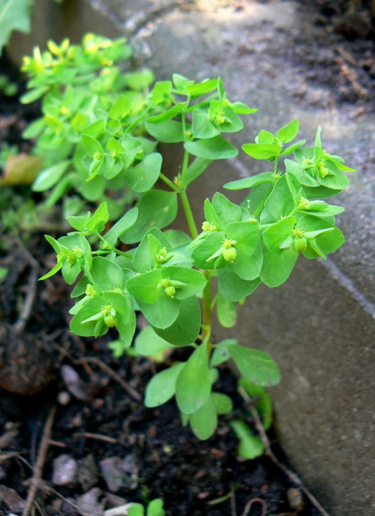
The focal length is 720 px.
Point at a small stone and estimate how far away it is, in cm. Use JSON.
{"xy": [112, 473], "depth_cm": 22.8}
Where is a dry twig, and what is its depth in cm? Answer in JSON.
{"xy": [111, 375], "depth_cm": 25.7}
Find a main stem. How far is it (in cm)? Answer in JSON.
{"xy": [207, 273], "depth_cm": 19.5}
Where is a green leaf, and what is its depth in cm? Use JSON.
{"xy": [194, 382], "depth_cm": 20.2}
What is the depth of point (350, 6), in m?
0.27
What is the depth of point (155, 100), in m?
0.19
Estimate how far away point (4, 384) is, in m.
0.24
